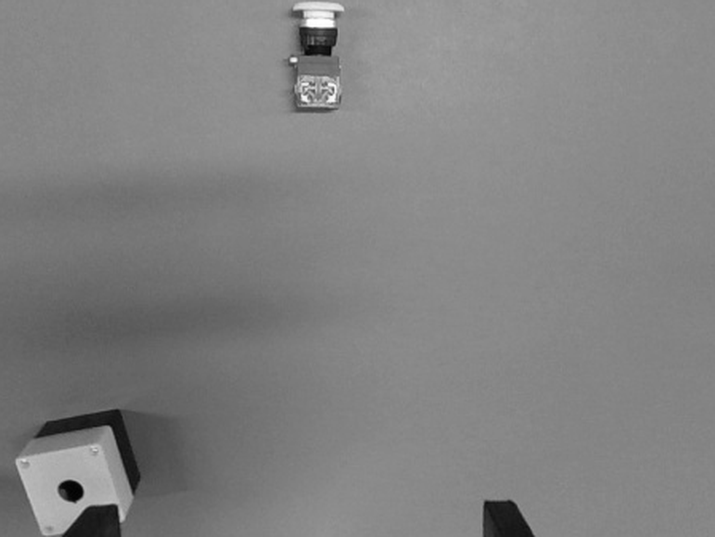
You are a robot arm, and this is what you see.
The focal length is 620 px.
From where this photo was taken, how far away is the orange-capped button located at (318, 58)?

roughly 18.4 inches

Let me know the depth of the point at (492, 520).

roughly 5.6 inches

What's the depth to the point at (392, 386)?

roughly 22.5 inches

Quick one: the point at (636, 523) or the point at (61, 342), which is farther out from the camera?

the point at (636, 523)

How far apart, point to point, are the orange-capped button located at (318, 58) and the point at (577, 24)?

roughly 8.4 inches

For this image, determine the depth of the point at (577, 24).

roughly 19.9 inches

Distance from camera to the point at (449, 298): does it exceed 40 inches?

no

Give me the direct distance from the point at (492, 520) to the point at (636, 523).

roughly 23.3 inches

